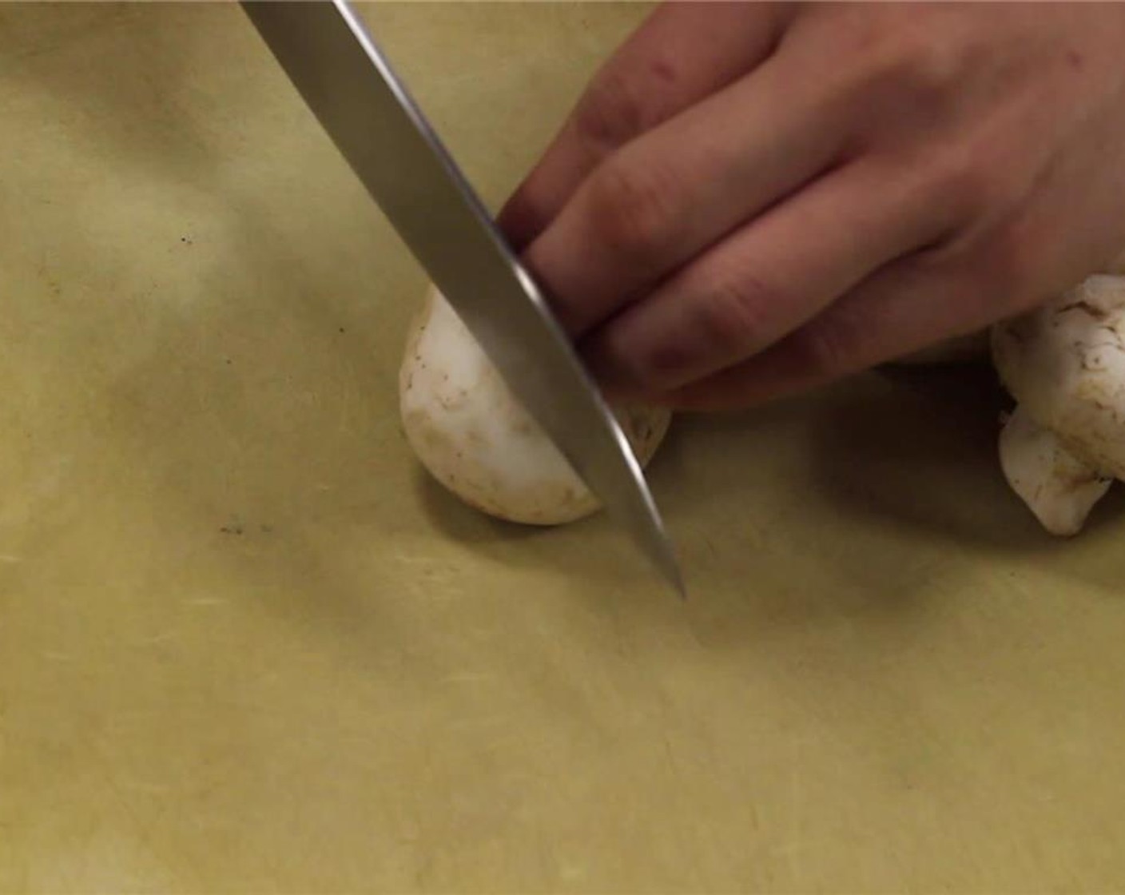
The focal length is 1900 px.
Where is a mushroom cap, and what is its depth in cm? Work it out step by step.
Location: (492, 427)
Edge pixels: (404, 361), (598, 506)
Span in pixels = √((598 - 404)² + (506 - 361)²) = 242 px
Physical span ≈ 4.2 cm
Distance = focal length × physical span / span in pixels = 1900 × 4.2 / 242 = 33.0 cm
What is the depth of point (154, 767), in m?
0.32
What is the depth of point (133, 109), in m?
0.41
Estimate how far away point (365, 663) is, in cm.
33.3
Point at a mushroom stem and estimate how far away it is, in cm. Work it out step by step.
Location: (1048, 475)
Edge pixels: (1006, 423), (1085, 523)
Span in pixels = √((1085 - 1006)² + (523 - 423)²) = 127 px
Physical span ≈ 2.3 cm
Distance = focal length × physical span / span in pixels = 1900 × 2.3 / 127 = 34.4 cm
